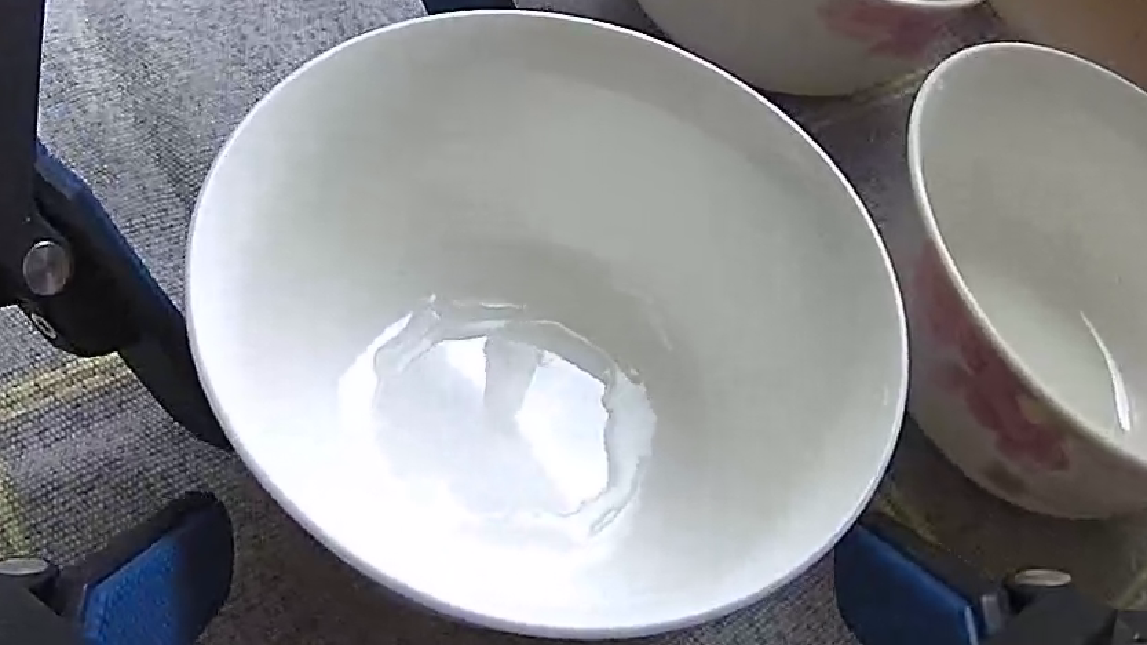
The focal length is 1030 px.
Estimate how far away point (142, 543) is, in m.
0.11
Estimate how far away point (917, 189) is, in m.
0.16
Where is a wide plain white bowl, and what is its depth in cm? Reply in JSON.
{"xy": [558, 334], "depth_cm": 17.4}
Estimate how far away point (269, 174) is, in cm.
14.9
